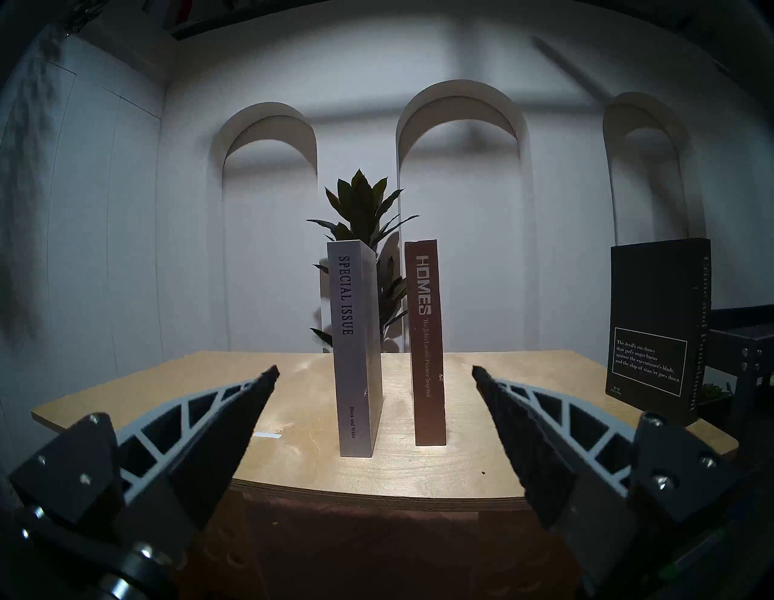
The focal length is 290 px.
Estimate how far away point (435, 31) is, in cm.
163.4
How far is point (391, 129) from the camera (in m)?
1.704
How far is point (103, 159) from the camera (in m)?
1.419
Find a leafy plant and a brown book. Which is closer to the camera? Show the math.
Leafy plant: pixel (361, 203), depth ≈ 144.0 cm
Brown book: pixel (425, 338), depth ≈ 37.3 cm
Compare the depths: 37.3 < 144.0
Closer to the camera: brown book
